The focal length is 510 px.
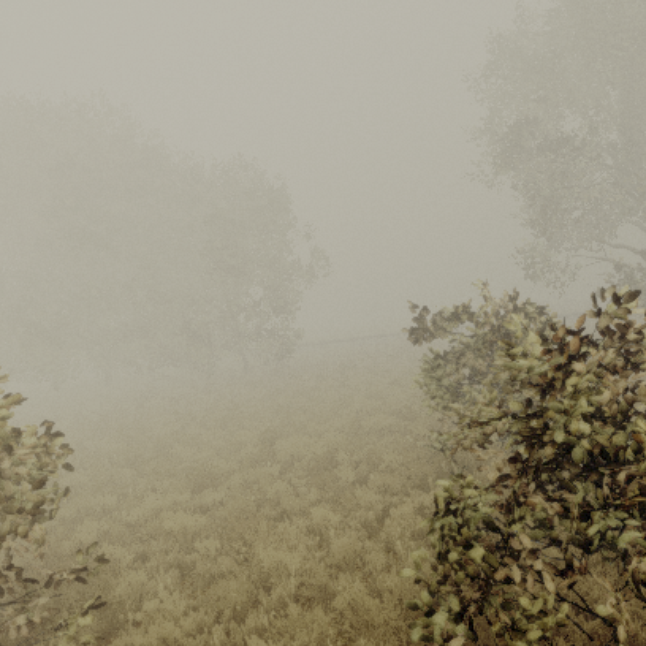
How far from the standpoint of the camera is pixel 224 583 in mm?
6448

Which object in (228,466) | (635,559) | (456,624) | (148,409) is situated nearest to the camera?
(635,559)

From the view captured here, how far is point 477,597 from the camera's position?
14.6 feet

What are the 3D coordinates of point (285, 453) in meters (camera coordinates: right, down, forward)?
(-0.83, 2.96, 11.76)

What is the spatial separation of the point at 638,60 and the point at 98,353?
30.5 meters

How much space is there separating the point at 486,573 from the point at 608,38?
23.5 meters

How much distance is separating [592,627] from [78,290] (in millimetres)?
30544

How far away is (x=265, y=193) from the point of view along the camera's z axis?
2815 centimetres

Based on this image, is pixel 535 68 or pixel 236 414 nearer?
pixel 236 414

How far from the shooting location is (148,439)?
627 inches

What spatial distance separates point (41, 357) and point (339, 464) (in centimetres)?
1967

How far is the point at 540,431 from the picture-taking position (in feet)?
15.2

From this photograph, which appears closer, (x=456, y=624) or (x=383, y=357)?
(x=456, y=624)

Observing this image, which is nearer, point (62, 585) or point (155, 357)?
point (62, 585)

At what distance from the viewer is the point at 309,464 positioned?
12088 millimetres

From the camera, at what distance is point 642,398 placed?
358 centimetres

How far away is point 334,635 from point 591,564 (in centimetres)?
345

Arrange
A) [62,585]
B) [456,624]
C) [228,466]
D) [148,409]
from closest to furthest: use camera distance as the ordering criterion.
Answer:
[456,624], [62,585], [228,466], [148,409]

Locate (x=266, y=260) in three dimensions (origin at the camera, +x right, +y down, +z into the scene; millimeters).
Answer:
(-2802, -3198, 25668)

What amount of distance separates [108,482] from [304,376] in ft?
40.7

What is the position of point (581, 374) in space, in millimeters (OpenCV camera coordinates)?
(2118, 416, 4076)

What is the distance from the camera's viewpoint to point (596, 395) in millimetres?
3917

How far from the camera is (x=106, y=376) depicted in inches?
1208
